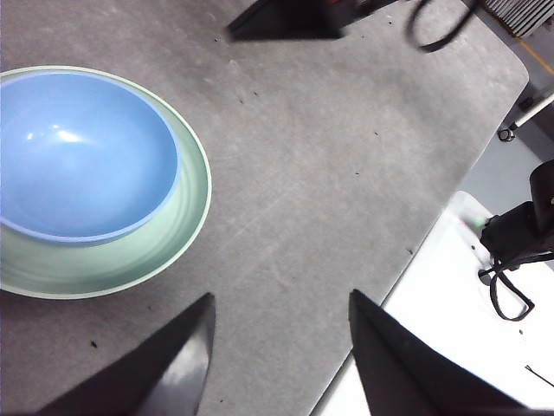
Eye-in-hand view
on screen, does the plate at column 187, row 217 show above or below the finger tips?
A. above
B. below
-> A. above
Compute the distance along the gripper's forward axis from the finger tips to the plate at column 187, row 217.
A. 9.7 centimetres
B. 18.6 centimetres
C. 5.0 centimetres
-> B. 18.6 centimetres
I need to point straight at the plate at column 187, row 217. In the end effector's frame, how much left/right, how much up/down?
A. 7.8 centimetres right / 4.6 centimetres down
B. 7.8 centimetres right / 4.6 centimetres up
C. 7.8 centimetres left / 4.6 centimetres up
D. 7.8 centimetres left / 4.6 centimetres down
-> D. 7.8 centimetres left / 4.6 centimetres down
